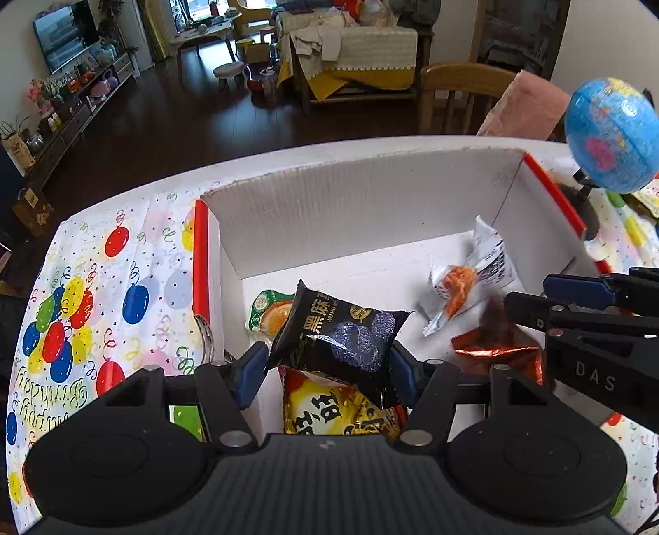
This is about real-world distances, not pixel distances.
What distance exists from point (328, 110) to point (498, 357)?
198.1 centimetres

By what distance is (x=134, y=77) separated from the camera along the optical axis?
9.255ft

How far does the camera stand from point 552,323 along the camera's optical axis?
11.7 centimetres

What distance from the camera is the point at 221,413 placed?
2.74 inches

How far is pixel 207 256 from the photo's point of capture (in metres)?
0.18

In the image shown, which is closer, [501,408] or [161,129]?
[501,408]

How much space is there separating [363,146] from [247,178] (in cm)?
23.7

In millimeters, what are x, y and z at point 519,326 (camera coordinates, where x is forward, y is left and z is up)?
(200, -147, -40)

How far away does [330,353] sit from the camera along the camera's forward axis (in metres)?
0.13

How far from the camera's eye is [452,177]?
0.24m

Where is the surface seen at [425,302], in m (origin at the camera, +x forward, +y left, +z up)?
(0.252, -0.084, -0.024)

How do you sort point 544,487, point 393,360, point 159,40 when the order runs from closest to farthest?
point 544,487
point 393,360
point 159,40

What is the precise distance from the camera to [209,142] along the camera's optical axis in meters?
1.73

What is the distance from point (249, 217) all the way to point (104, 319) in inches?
8.15

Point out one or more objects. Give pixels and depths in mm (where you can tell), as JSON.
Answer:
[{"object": "globe", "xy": [609, 136]}, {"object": "glossy black snack packet", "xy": [341, 336], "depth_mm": 133}, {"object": "cardboard box", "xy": [363, 214], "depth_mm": 252}]

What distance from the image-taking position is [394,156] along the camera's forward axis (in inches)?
8.36

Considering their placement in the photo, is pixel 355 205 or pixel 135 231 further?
pixel 135 231

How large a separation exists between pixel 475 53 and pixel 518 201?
201.3 centimetres
